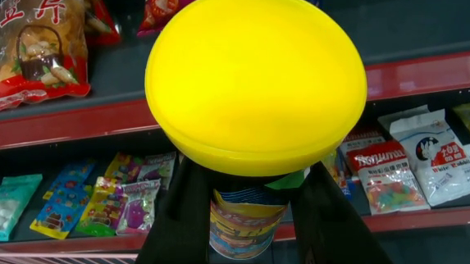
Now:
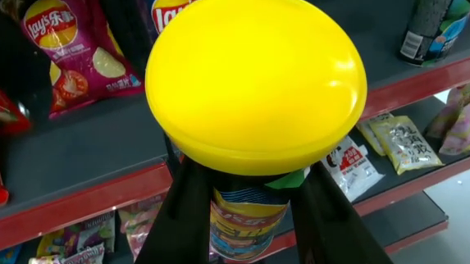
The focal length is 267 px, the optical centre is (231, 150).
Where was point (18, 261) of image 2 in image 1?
[90, 176]
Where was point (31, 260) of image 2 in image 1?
[99, 178]
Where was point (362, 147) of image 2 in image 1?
[468, 146]
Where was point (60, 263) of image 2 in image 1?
[121, 187]
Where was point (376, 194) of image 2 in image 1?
out of view
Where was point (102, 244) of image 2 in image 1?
[159, 180]
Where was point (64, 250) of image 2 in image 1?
[126, 178]
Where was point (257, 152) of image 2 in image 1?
moved
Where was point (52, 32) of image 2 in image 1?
out of view
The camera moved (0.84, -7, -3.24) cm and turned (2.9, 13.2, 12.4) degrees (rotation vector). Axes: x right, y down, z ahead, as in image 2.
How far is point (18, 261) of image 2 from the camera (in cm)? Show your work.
Match in image 1: (90, 176)
Lens distortion: small
Without the rotation = (90, 176) rotated by (-2.9, -13.2, -12.4) degrees = (10, 238)
Parallax in y = 238 - 261 = -23 px
Pixels from centre = 238 - 150 = 88 px
Depth = (focal length · move down - pixels from centre · move ahead) / parallax = (267 · (-7) - 88 · (-3.24)) / (-23) = (-1869 - (-285.12)) / (-23) = -1583.88 / (-23) = 68.9 cm
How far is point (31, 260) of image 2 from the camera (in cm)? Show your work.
Match in image 1: (99, 178)
Lens distortion: small
Without the rotation = (99, 178) rotated by (-2.9, -13.2, -12.4) degrees = (22, 237)
Parallax in y = 237 - 260 = -23 px
Pixels from centre = 237 - 150 = 87 px
Depth = (focal length · move down - pixels from centre · move ahead) / parallax = (267 · (-7) - 87 · (-3.24)) / (-23) = (-1869 - (-281.88)) / (-23) = -1587.12 / (-23) = 69.0 cm
